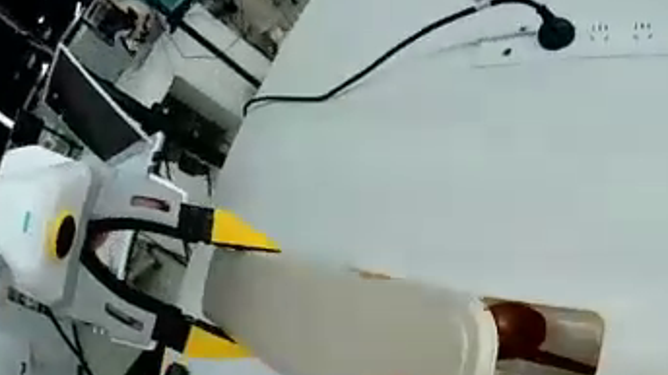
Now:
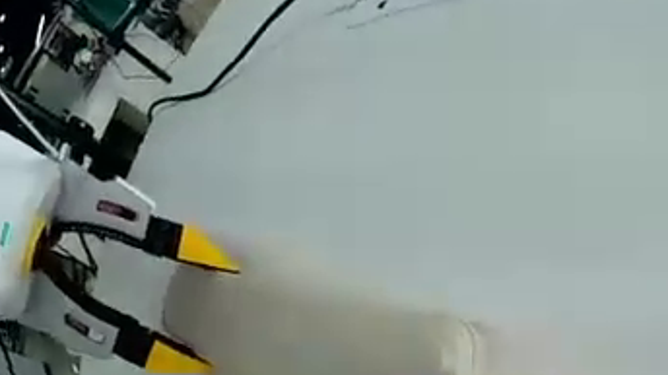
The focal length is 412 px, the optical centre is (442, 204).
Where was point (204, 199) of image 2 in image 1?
[336, 204]
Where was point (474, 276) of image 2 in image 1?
[598, 290]
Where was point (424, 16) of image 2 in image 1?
[544, 70]
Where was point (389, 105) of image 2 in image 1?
[525, 151]
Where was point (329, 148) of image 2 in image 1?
[472, 179]
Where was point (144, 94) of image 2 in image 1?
[205, 75]
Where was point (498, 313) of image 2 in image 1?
[613, 315]
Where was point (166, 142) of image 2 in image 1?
[271, 141]
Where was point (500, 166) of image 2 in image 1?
[616, 213]
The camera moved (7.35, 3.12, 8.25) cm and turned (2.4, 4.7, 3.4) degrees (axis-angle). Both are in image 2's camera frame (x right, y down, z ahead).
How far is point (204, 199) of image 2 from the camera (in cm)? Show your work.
In image 1: (336, 204)
Lens distortion: too large to triangulate
Depth by eye ≈ 33.6 cm
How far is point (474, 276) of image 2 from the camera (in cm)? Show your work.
In image 1: (598, 290)
Lens distortion: too large to triangulate
Depth by eye ≈ 18.6 cm
